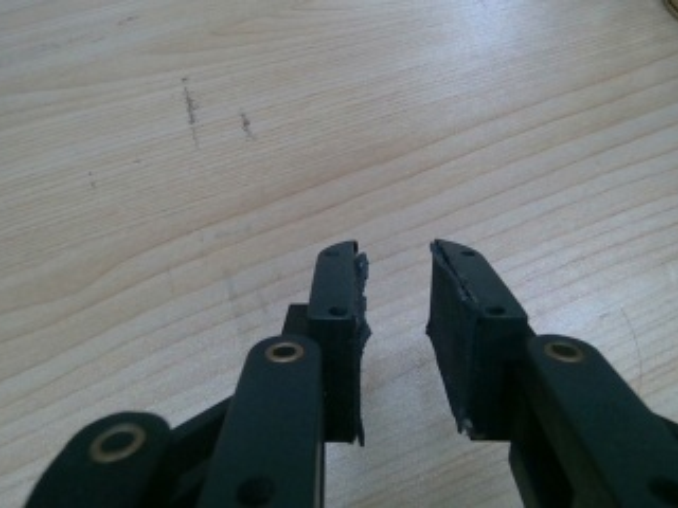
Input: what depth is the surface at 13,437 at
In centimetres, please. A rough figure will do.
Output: 14
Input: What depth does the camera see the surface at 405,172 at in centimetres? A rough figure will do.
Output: 17
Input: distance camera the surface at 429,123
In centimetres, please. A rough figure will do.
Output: 18
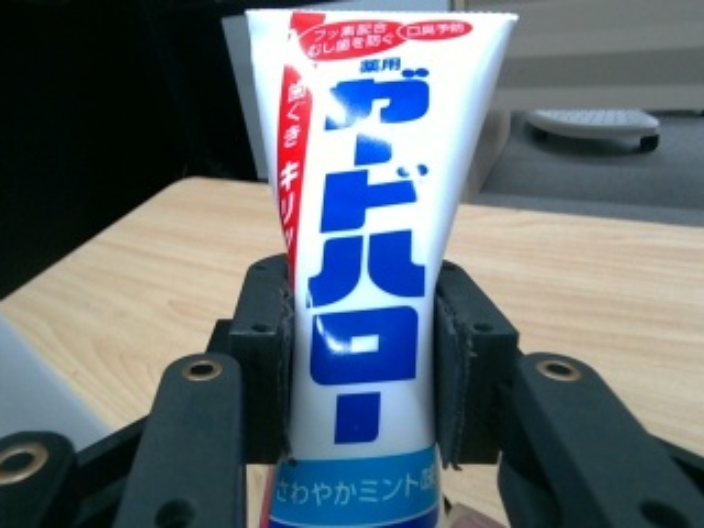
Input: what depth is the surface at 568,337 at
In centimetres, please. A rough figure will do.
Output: 27
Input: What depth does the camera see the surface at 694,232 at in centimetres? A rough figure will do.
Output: 33
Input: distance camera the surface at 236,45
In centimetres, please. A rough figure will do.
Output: 122
